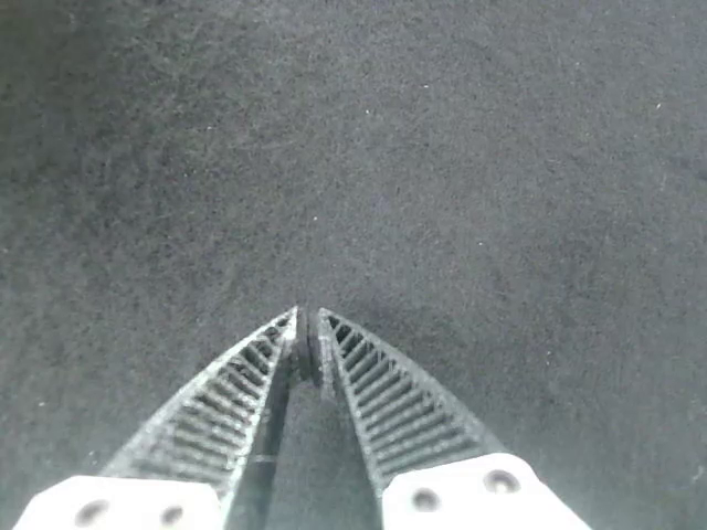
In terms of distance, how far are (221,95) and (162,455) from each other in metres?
0.114

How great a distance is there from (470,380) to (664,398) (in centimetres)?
7.1

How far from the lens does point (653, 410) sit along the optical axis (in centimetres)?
17.1

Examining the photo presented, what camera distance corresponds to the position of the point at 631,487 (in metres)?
0.164

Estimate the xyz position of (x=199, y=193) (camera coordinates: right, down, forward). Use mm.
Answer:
(-45, -19, 154)

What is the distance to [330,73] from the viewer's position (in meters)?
0.170

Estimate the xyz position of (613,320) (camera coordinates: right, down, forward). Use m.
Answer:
(0.092, 0.022, 0.174)

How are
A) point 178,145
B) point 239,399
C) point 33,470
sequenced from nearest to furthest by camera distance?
point 239,399 < point 33,470 < point 178,145

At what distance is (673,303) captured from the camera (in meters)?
0.180

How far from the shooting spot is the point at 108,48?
0.156 m

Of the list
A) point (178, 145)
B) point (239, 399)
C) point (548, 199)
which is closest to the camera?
point (239, 399)

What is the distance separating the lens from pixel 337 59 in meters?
0.171

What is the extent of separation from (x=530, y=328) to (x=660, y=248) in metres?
0.061

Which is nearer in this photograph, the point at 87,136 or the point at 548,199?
the point at 87,136

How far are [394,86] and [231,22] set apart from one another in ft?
0.191

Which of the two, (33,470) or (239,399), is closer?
(239,399)

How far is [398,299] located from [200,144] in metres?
0.079

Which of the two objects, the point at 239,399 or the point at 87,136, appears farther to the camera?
the point at 87,136

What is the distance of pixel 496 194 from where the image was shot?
174 millimetres

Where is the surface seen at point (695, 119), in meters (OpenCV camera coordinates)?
(0.137, -0.054, 0.197)

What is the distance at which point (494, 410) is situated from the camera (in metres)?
0.160

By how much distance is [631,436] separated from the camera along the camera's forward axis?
16.7 cm

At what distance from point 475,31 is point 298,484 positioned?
0.540ft
